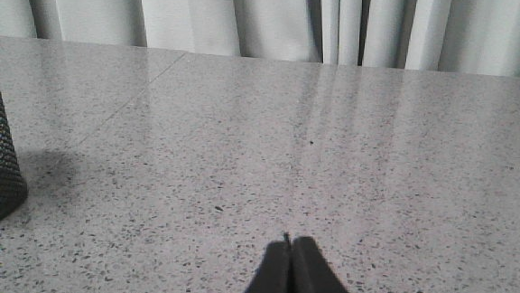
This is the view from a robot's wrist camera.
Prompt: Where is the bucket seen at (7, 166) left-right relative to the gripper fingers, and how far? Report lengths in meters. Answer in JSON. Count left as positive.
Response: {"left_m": 0.164}

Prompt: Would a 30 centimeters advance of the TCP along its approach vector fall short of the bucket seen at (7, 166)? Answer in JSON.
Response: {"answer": false}

